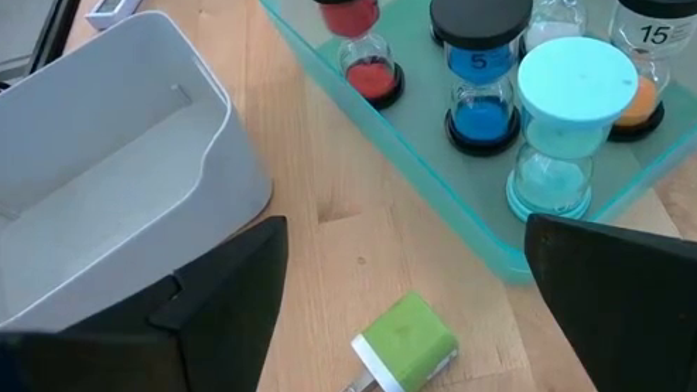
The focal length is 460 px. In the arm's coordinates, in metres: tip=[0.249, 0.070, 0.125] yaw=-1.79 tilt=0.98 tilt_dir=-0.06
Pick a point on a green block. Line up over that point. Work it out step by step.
Green block: pixel (407, 344)
Going straight down, the gripper lands at: (451, 344)
Error right in the picture ≈ -0.019 m
Error up in the picture ≈ 0.000 m
Picture right, in the arm's axes = (cos(yaw), sin(yaw)) = (cos(-1.79), sin(-1.79)) = (-0.217, -0.976)
Picture up, in the arm's axes = (-sin(yaw), cos(yaw)) = (0.976, -0.217)
Move = error right * picture right + error up * picture up = -0.019 * (-0.217, -0.976) + 0.000 * (0.976, -0.217) = (0.004, 0.019) m
Target = tip + move = (0.249, 0.070) + (0.004, 0.019) = (0.253, 0.089) m
Distance to move = sqrt(0.004^2 + 0.019^2) = 0.019 m
Already lined up (within 0.02 m)? 0.019 < 0.02, so yes
